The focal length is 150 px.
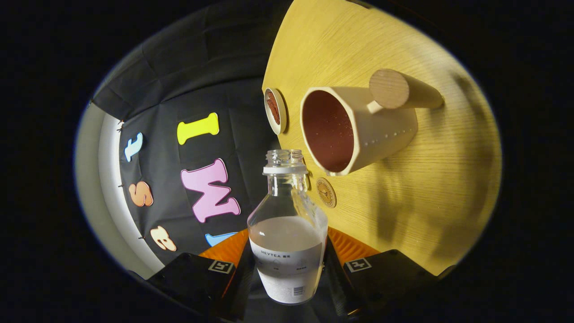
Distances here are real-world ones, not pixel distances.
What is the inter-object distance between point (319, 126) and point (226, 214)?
768 millimetres

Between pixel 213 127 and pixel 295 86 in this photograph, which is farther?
pixel 213 127

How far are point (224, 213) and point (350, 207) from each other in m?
0.67

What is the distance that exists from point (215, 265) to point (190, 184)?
0.82 metres

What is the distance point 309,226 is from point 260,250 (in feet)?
0.14

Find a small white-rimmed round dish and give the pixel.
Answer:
[274, 111]

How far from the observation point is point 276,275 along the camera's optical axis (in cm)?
8.5

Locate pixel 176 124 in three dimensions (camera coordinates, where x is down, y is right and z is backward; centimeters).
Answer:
(-31.9, -74.8, -70.7)

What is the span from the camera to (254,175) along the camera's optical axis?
773 mm

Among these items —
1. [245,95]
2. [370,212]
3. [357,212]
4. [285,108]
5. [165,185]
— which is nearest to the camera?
[370,212]

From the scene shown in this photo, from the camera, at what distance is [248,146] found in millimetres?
786

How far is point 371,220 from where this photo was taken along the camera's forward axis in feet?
0.86

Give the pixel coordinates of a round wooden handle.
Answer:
(390, 89)

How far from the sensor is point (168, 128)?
0.69 meters

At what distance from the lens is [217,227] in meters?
0.69

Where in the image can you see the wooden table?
(426,188)

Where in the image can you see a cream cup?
(358, 130)

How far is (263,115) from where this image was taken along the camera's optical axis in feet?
2.71

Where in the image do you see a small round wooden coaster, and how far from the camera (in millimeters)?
(326, 192), 414 millimeters

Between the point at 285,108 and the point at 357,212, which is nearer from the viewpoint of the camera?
the point at 357,212

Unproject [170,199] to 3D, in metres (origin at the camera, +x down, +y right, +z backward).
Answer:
(0.228, -0.741, -0.650)

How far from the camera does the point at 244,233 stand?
0.12 m
